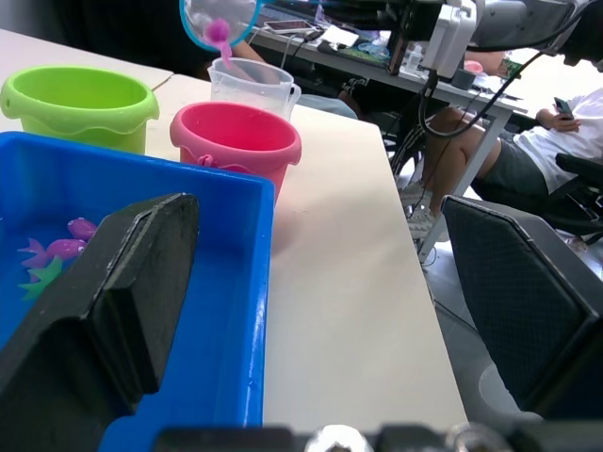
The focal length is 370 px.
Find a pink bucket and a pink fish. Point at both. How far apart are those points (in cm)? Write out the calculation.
Pink bucket: at (224, 136), depth: about 37.7 cm
Pink fish: at (82, 230), depth: about 27.7 cm
Difference in the image plane: about 12.9 cm
Depth difference = 37.7 - 27.7 = 10.0 cm
Distance = sqrt(difference in the image plane^2 + depth difference^2) = sqrt(12.9^2 + 10.0^2) = 16.3 cm
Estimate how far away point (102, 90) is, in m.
0.363
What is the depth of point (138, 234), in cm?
6.7
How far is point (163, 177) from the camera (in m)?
0.285
